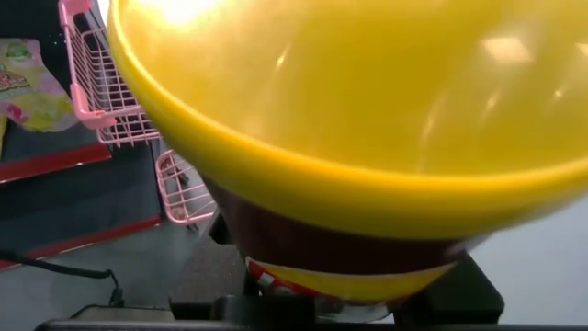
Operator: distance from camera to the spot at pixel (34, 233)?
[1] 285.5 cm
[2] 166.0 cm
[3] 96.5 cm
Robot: [3]
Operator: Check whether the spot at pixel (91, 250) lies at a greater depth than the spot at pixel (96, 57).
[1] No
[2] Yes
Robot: [2]
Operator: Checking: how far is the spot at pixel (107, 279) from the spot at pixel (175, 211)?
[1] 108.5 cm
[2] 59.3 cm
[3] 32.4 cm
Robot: [3]
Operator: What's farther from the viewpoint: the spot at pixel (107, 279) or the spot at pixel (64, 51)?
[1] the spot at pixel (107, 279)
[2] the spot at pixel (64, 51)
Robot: [1]
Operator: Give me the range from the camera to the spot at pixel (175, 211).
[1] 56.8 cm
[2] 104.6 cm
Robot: [2]
